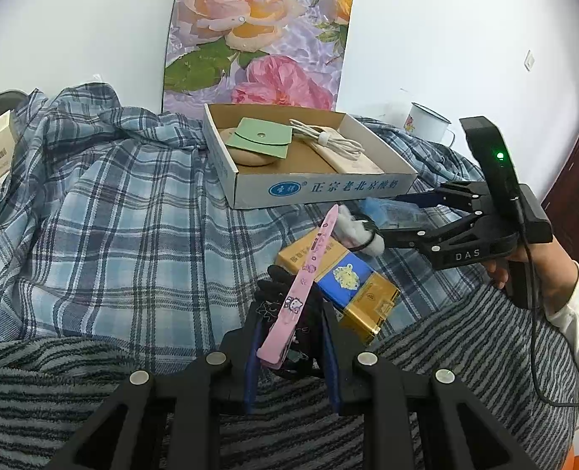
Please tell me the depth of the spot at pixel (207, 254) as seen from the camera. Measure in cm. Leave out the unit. 18.5
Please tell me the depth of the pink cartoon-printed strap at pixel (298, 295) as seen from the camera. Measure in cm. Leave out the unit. 10.6
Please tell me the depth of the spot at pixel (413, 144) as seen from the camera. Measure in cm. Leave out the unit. 41.3
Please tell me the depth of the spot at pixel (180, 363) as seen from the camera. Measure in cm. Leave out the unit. 12.8
